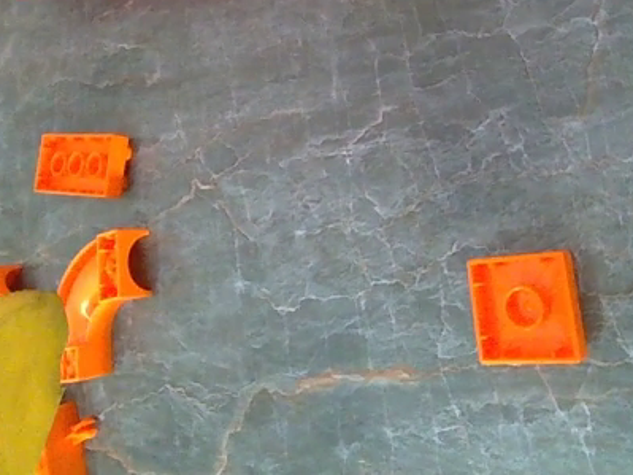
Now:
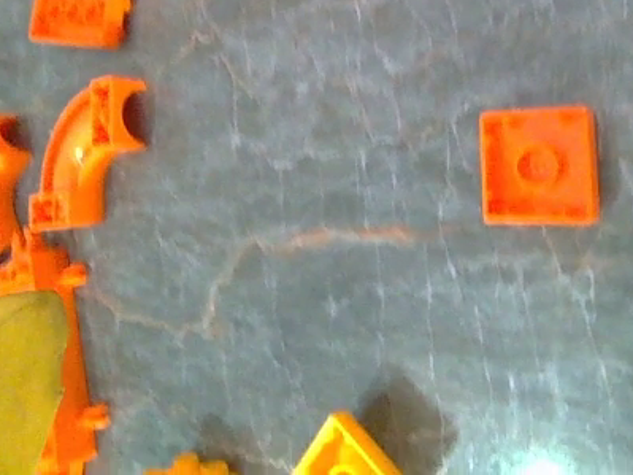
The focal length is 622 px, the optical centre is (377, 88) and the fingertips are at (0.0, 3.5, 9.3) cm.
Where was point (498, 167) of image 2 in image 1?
[489, 310]
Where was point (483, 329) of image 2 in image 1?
[490, 469]
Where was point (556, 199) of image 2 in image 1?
[545, 339]
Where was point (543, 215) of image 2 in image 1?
[535, 355]
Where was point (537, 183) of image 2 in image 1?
[526, 324]
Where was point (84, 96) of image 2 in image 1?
[91, 247]
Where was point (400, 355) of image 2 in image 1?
out of view
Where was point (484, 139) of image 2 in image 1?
[473, 284]
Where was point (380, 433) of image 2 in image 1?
out of view
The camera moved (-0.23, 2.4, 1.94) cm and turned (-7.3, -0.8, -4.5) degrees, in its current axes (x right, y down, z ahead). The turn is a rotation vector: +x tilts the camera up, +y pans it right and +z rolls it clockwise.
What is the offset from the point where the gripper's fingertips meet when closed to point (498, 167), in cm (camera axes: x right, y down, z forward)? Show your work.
Same point in image 1: (489, 310)
Lens distortion: small
With the camera's turn undone = (489, 310) rotated by (7.3, 0.8, 4.5) degrees = (480, 233)
Shift in y = 233 − 167 = 66 px
Pixels from centre = 233 − 88 = 145 px
Depth = (focal length × move down − pixels from centre × move ahead) / shift = (622 × 2.4 − 145 × 1.94) / 66 = (1492.8 − 281.3) / 66 = 1211.5 / 66 = 18.4 cm
Right of the camera = (x − centre x) × depth / focal length = (498 − 377) × 18.4 / 622 = 3.6 cm
Down from the camera = (y − centre y) × depth / focal length = (167 − 88) × 18.4 / 622 = 2.3 cm
Offset = (right, down, depth) − fingertips = (3.6, 2.3, 18.4) − (0.0, 3.5, 9.3) = (3.6, -1.2, 9.1) cm
Between the fingers? no
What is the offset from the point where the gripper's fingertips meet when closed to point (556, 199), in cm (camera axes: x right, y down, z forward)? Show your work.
Same point in image 1: (545, 339)
Lens distortion: small
With the camera's turn undone = (545, 339) rotated by (7.3, 0.8, 4.5) degrees = (531, 264)
Shift in y = 264 − 199 = 65 px
Pixels from centre = 264 − 88 = 176 px
Depth = (focal length × move down − pixels from centre × move ahead) / shift = (622 × 2.4 − 176 × 1.94) / 65 = (1492.8 − 341.44) / 65 = 1151.36 / 65 = 17.7 cm
Right of the camera = (x − centre x) × depth / focal length = (556 − 377) × 17.7 / 622 = 5.1 cm
Down from the camera = (y − centre y) × depth / focal length = (199 − 88) × 17.7 / 622 = 3.2 cm
Offset = (right, down, depth) − fingertips = (5.1, 3.2, 17.7) − (0.0, 3.5, 9.3) = (5.1, -0.3, 8.4) cm
Between the fingers? no
